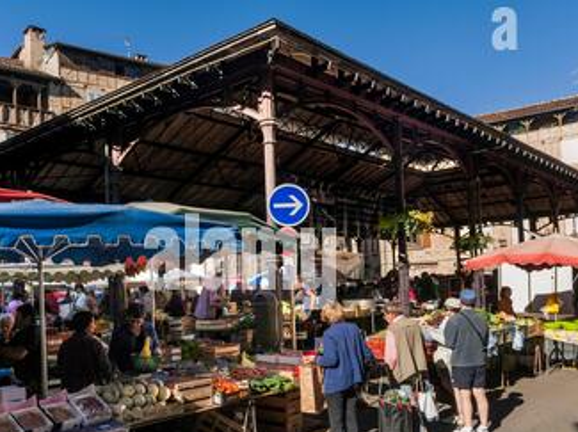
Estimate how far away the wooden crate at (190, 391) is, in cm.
530.1
